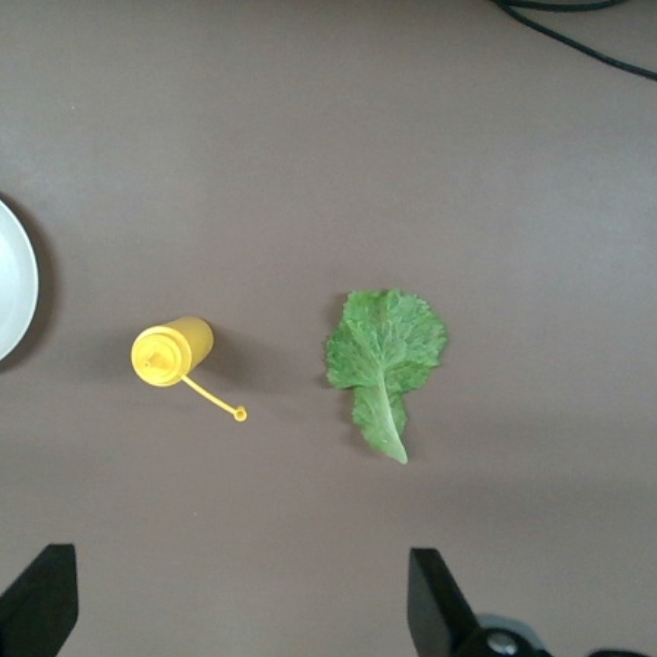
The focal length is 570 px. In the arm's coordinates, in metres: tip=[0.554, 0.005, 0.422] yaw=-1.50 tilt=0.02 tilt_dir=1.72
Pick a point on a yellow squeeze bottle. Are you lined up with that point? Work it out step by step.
Yellow squeeze bottle: at (172, 348)
Spot straight below the gripper: (280, 363)
Gap right in the image ≈ -0.078 m
Gap up in the image ≈ 0.034 m
Image right, in the arm's axes = (cos(yaw), sin(yaw)) = (cos(-1.50), sin(-1.50)) = (0.071, -0.997)
Image up, in the arm's axes = (-sin(yaw), cos(yaw)) = (0.997, 0.071)
Move = gap right · image right + gap up · image up = -0.078 · (0.071, -0.997) + 0.034 · (0.997, 0.071) = (0.028, 0.080) m
Goal = tip + move = (0.554, 0.005) + (0.028, 0.080) = (0.582, 0.085) m
Distance to move = √(0.028² + 0.080²) = 0.085 m
Lined up (within 0.02 m)? 0.085 ≥ 0.02, so no
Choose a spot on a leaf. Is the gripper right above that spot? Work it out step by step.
Leaf: at (387, 340)
Spot straight below the gripper: (280, 363)
Gap right in the image ≈ 0.107 m
Gap up in the image ≈ 0.024 m
Image right, in the arm's axes = (cos(yaw), sin(yaw)) = (cos(-1.50), sin(-1.50)) = (0.071, -0.997)
Image up, in the arm's axes = (-sin(yaw), cos(yaw)) = (0.997, 0.071)
Move = gap right · image right + gap up · image up = 0.107 · (0.071, -0.997) + 0.024 · (0.997, 0.071) = (0.032, -0.105) m
Goal = tip + move = (0.554, 0.005) + (0.032, -0.105) = (0.586, -0.100) m
Distance to move = √(0.032² + (-0.105)²) = 0.110 m
Lined up (within 0.02 m)? 0.110 ≥ 0.02, so no
